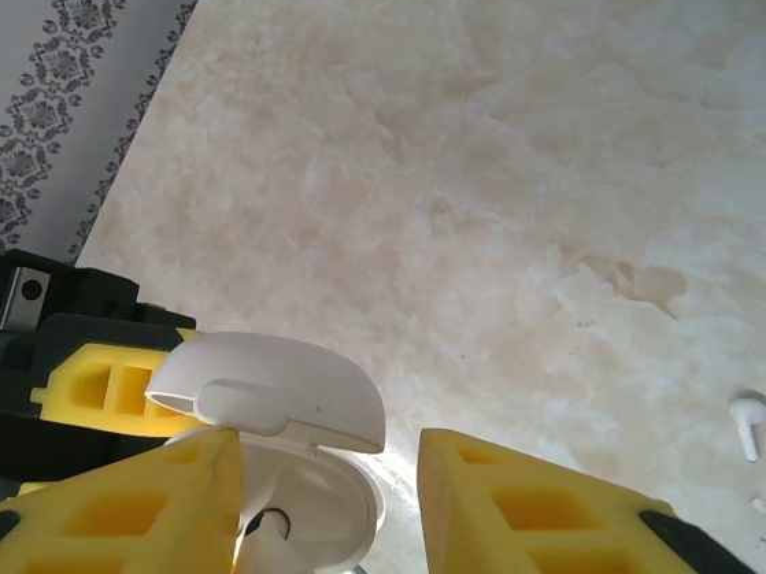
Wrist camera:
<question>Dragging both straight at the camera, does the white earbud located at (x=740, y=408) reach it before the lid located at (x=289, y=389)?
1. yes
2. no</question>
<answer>2. no</answer>
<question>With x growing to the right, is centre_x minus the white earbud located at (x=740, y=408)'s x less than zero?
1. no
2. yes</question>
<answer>2. yes</answer>
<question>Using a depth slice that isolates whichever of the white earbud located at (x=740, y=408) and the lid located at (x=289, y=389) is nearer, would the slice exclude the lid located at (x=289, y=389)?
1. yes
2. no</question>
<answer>2. no</answer>
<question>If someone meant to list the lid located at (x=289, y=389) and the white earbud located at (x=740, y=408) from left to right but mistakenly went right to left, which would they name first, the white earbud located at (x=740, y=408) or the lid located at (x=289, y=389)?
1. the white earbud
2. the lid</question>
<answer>1. the white earbud</answer>
